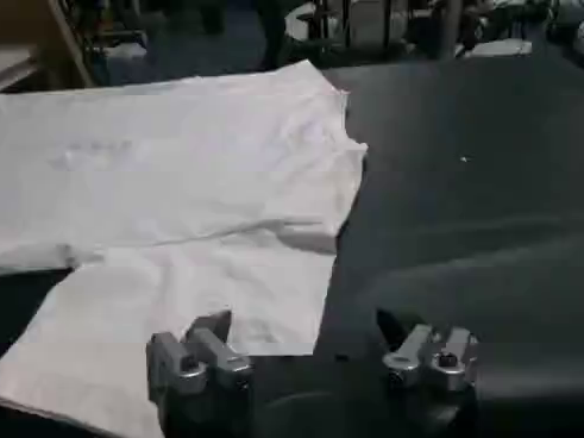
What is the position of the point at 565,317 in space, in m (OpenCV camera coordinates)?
(0.165, 0.059, 0.233)

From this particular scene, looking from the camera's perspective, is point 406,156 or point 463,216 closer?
point 463,216

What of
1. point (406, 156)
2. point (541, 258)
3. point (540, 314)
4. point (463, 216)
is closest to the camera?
point (540, 314)

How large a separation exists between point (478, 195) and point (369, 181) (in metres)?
0.098

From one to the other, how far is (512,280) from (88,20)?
17.714ft

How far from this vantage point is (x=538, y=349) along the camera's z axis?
0.215 metres

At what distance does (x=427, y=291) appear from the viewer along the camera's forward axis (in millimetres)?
254

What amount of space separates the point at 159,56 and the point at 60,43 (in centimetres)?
352.3

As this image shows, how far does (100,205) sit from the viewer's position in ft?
1.172

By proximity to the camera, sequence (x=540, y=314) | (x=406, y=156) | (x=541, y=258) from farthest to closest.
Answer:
(x=406, y=156) > (x=541, y=258) > (x=540, y=314)

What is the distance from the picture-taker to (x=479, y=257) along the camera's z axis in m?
0.281

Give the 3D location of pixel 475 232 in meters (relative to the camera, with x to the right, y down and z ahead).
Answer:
(0.144, 0.011, 0.305)

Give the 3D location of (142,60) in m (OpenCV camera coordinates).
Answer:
(-1.682, -1.779, 4.323)

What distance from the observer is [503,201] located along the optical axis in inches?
13.40

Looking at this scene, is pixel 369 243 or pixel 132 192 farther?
pixel 132 192

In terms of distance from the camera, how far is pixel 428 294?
0.825ft

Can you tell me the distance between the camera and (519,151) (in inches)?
16.25

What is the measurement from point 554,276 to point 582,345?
0.059m

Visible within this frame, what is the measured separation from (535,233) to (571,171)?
12.1cm

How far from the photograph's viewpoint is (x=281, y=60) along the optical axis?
1655 mm

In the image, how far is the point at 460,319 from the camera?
23.4 cm

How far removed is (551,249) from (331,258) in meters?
0.163
